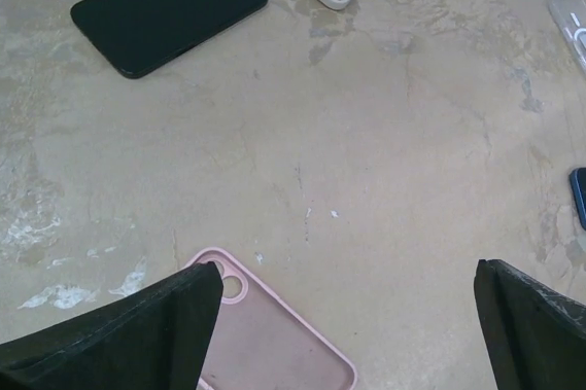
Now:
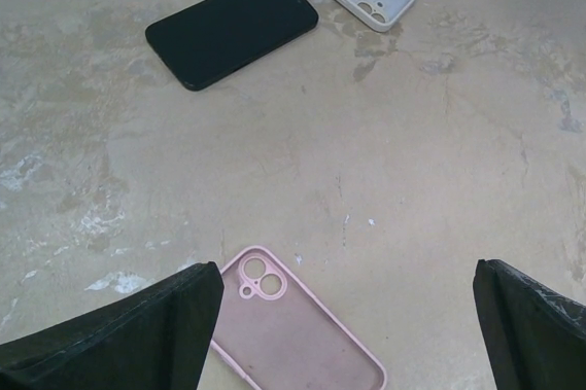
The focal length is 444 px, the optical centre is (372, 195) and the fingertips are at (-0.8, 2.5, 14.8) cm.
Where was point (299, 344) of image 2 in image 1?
[263, 348]
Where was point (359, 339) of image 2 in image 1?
[327, 337]
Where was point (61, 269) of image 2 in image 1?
out of view
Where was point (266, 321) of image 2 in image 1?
[226, 327]
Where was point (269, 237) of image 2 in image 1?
[226, 236]
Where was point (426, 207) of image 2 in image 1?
[391, 196]
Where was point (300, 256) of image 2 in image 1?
[260, 255]
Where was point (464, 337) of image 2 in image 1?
[434, 326]
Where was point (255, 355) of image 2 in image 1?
[217, 363]
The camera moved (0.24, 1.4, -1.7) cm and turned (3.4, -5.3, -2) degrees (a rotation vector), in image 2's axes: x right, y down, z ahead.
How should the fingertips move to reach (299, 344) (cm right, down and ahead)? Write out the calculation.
Match in image 1: (263, 348)
Lens distortion: small
Corrected for the turn = (263, 348) rotated by (-3.4, 5.3, 2) degrees = (298, 372)
Shift in y = 372 - 344 = 28 px
Pixels from centre = 372 - 195 = 177 px
Depth = (focal length * move down - pixels from centre * move ahead) / shift = (444 * 1.4 - 177 * (-1.7)) / 28 = (621.6 - (-300.9)) / 28 = 922.5 / 28 = 32.9 cm
Right of the camera = (x - centre x) * depth / focal length = (299 - 372) * 32.9 / 444 = -5.4 cm
Down from the camera = (y - centre y) * depth / focal length = (344 - 195) * 32.9 / 444 = 11.0 cm
From the fingertips = (right, down, depth) - fingertips = (-5.4, 11.0, 32.9) - (-0.8, 2.5, 14.8) = (-4.6, 8.5, 18.1) cm
Would the fingertips close on that exact spot? no
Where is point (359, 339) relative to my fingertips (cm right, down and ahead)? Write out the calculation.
Match in image 1: (327, 337)
Lens distortion: small
Corrected for the turn = (327, 337) rotated by (-3.4, 5.3, 2) degrees = (362, 365)
Shift in y = 365 - 339 = 26 px
Pixels from centre = 365 - 195 = 170 px
Depth = (focal length * move down - pixels from centre * move ahead) / shift = (444 * 1.4 - 170 * (-1.7)) / 26 = (621.6 - (-289)) / 26 = 910.6 / 26 = 35.0 cm
Right of the camera = (x - centre x) * depth / focal length = (359 - 372) * 35.0 / 444 = -1.0 cm
Down from the camera = (y - centre y) * depth / focal length = (339 - 195) * 35.0 / 444 = 11.4 cm
From the fingertips = (right, down, depth) - fingertips = (-1.0, 11.4, 35.0) - (-0.8, 2.5, 14.8) = (-0.2, 8.9, 20.2) cm
Would the fingertips close on that exact spot? no
